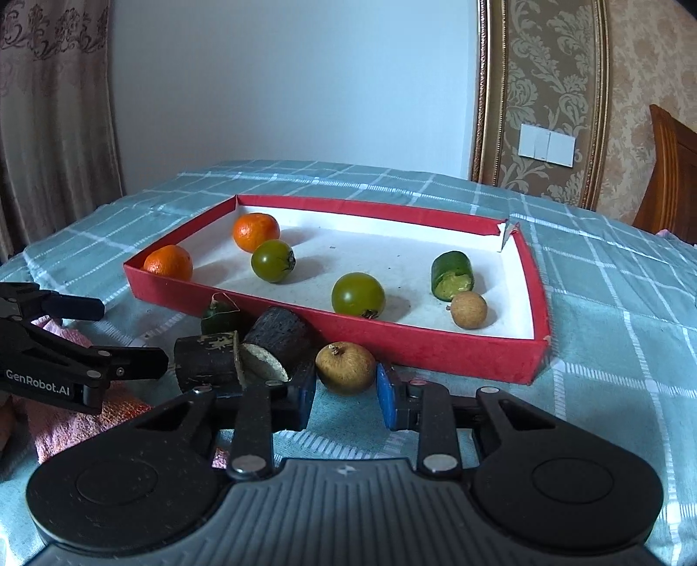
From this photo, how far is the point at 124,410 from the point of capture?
0.13 metres

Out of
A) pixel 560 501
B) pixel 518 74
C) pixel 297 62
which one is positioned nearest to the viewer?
pixel 560 501

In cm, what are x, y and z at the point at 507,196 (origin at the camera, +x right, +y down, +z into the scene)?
(29.1, -16.9, 51.6)

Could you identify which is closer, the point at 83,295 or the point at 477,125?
the point at 83,295

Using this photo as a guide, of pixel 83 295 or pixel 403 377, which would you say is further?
pixel 83 295

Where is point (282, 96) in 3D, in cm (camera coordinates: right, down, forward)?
(-18.7, -57.4, 83.0)

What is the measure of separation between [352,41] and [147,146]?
0.80 metres

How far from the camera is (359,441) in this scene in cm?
14.4

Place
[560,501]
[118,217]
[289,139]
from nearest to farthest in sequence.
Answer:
[560,501] → [118,217] → [289,139]

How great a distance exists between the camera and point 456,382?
17.5cm

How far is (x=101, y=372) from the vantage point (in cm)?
12.0

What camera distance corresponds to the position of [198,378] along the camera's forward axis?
14.5 cm

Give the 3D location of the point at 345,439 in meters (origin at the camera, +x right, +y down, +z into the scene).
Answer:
(0.000, 0.071, 0.144)

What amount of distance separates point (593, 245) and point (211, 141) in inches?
41.95

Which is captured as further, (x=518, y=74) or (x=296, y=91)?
(x=296, y=91)

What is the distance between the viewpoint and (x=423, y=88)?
2.470 ft

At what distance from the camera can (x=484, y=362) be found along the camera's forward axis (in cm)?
16.6

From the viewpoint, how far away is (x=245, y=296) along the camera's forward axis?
0.617ft

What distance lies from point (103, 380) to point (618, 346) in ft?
1.09

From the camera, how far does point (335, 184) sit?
0.53 meters

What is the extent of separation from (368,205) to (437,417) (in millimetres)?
290

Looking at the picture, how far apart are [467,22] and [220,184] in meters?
0.79

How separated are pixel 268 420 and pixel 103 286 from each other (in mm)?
293
